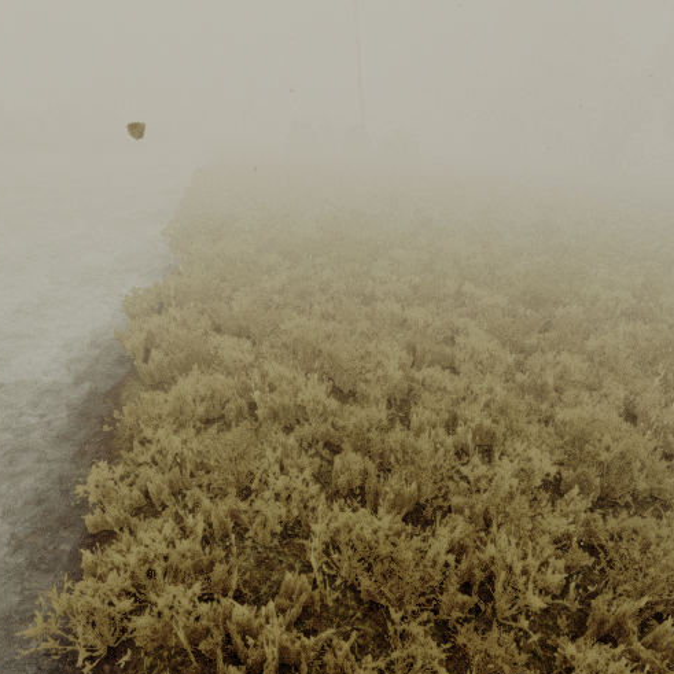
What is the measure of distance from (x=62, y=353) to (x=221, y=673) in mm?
5339

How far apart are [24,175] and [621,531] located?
26309 mm

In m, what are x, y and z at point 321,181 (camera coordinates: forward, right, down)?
(20.82, -0.64, -7.00)

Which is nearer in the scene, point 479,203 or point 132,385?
point 132,385

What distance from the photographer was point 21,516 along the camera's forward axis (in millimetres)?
3716

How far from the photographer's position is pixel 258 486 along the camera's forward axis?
3838mm

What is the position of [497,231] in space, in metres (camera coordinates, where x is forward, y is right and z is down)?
(13.31, 4.85, -3.13)

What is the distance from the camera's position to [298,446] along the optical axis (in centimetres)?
441

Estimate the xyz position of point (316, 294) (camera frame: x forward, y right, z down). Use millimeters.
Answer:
(8165, -359, -750)

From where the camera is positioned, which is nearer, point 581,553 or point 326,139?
point 581,553

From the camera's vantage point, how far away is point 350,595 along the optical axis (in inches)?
121

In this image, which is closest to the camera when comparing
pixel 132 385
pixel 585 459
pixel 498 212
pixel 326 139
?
pixel 585 459

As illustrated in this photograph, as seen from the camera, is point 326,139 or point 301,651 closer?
point 301,651

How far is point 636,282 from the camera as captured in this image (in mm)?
9050

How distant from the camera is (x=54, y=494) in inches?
154

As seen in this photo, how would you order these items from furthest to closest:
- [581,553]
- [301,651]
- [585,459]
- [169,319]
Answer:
[169,319], [585,459], [581,553], [301,651]

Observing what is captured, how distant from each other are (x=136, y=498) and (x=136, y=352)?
3.08 metres

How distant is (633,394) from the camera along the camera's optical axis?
4997 millimetres
